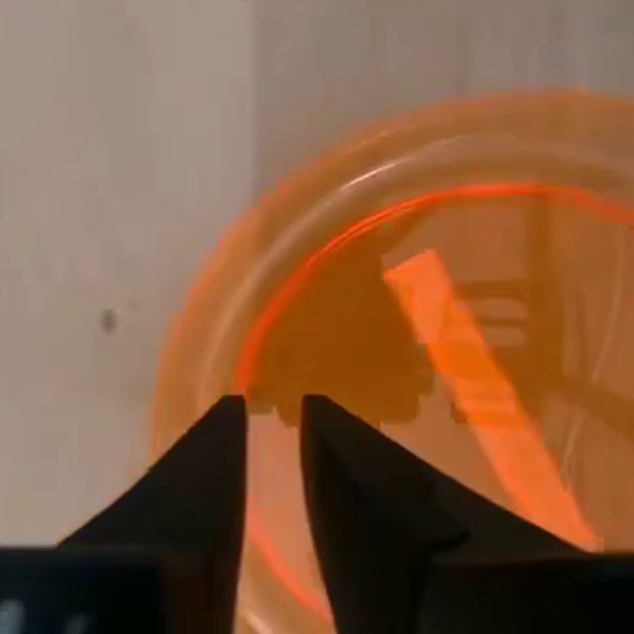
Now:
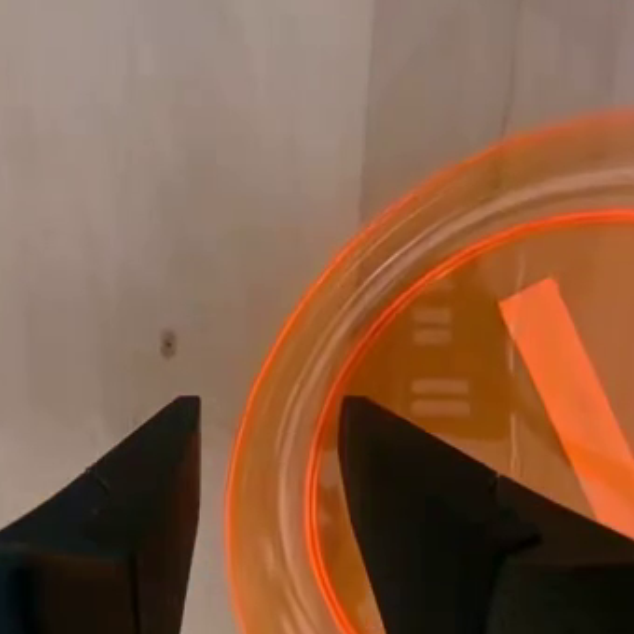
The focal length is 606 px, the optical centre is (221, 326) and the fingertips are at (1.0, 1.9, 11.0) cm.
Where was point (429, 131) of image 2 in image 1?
[309, 124]
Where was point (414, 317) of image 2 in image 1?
[307, 288]
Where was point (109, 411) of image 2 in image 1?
[67, 380]
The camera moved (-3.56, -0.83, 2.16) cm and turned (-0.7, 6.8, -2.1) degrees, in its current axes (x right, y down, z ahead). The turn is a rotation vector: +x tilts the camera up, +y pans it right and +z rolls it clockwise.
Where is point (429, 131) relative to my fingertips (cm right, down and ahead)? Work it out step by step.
Match in image 1: (309, 124)
Lens distortion: small
Without the rotation = (309, 124) rotated by (0.7, -6.8, 2.1) degrees = (244, 120)
Disparity in x = 244 - 429 = -185 px
Pixels from centre = 244 - 221 = 23 px
Depth = (focal length * move right - pixels from centre * move ahead) / disparity = (606 * (-3.56) - 23 * 2.16) / (-185) = (-2157.36 - 49.68) / (-185) = -2207.04 / (-185) = 11.9 cm
Right of the camera = (x - centre x) * depth / focal length = (429 - 221) * 11.9 / 606 = 4.1 cm
Down from the camera = (y - centre y) * depth / focal length = (131 - 326) * 11.9 / 606 = -3.8 cm
Offset = (right, down, depth) - fingertips = (4.1, -3.8, 11.9) - (1.0, 1.9, 11.0) = (3.1, -5.7, 0.9) cm
If I closed now, would that point be between the fingertips? no
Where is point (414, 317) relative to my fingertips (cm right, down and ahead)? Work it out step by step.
Match in image 1: (307, 288)
Lens distortion: small
Without the rotation = (307, 288) rotated by (0.7, -6.8, 2.1) degrees = (236, 283)
Disparity in x = 236 - 414 = -178 px
Pixels from centre = 236 - 221 = 15 px
Depth = (focal length * move right - pixels from centre * move ahead) / disparity = (606 * (-3.56) - 15 * 2.16) / (-178) = (-2157.36 - 32.4) / (-178) = -2189.76 / (-178) = 12.3 cm
Right of the camera = (x - centre x) * depth / focal length = (414 - 221) * 12.3 / 606 = 3.9 cm
Down from the camera = (y - centre y) * depth / focal length = (317 - 326) * 12.3 / 606 = -0.2 cm
Offset = (right, down, depth) - fingertips = (3.9, -0.2, 12.3) - (1.0, 1.9, 11.0) = (2.9, -2.1, 1.3) cm
If I closed now, would that point be between the fingertips? no
